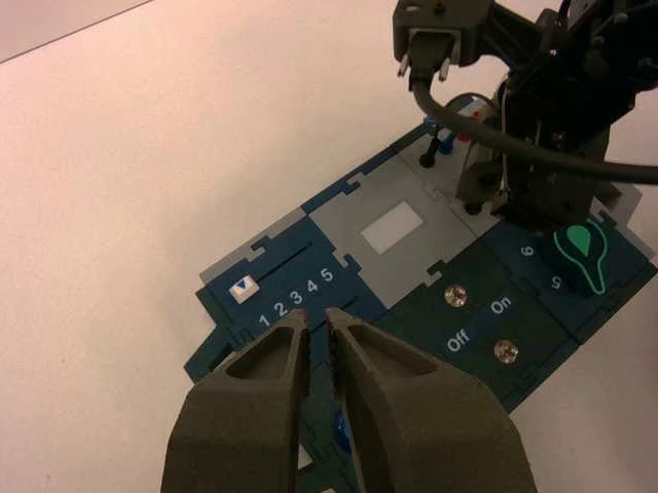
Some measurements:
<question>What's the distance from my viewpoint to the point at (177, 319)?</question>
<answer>Depth: 40.7 cm.</answer>
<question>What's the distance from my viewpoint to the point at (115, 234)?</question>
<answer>Depth: 42.7 cm.</answer>
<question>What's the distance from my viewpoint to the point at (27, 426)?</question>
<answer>Depth: 35.9 cm.</answer>
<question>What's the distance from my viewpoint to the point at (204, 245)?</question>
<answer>Depth: 43.4 cm.</answer>
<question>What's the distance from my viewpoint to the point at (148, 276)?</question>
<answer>Depth: 41.7 cm.</answer>
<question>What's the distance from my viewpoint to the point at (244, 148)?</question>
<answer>Depth: 47.8 cm.</answer>
